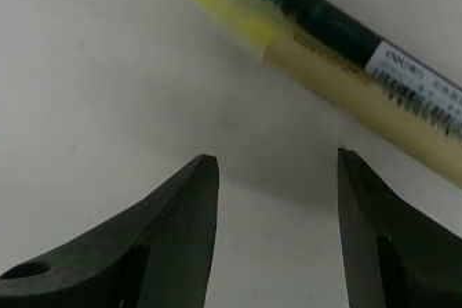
Query: Is the gripper lined up with the marker near column 448, row 107 to within 0.028 m?
Result: No
